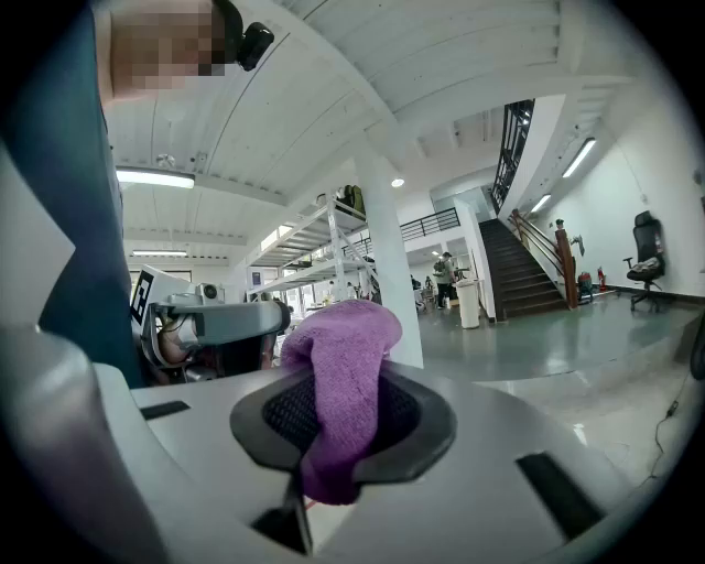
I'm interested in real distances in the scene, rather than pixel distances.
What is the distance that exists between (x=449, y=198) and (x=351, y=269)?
745.6 cm

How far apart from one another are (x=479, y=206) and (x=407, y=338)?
26.905 ft

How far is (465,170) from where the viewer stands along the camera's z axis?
5.147 meters

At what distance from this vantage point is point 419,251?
22.508ft

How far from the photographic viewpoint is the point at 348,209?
1.377 meters

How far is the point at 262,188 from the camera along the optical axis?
2087 millimetres

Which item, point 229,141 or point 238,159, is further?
point 238,159

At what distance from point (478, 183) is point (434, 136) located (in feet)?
9.736

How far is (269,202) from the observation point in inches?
86.14

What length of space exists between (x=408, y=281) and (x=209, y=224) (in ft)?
11.701

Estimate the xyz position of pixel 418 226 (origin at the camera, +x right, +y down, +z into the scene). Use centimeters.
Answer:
(288.7, -224.8, 668.5)

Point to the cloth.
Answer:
(338, 386)

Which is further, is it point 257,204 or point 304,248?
point 257,204

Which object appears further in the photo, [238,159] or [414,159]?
[414,159]

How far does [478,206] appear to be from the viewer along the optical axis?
243.81 inches

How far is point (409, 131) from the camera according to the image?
4.201 ft

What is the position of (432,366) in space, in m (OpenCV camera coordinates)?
(0.855, 0.919, 1.526)

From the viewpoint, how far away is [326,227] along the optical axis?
1.518m
